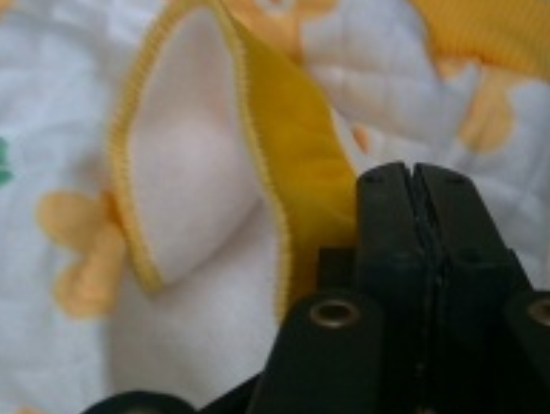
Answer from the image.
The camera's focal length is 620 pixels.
Would you say pixel (351,358) is behind pixel (477,15), depth-wise, from the camera's view? Reply YES or NO. -> NO
I'd like the distance from the camera to pixel (280,155). I need it in m. Digits only. -> 0.094
Pixel (55,335) is how far from pixel (183,369), in m? Digits only. -> 0.030
Is pixel (55,335) nearer to the point the photo was taken from than pixel (183,369)? Reply YES or NO. -> YES
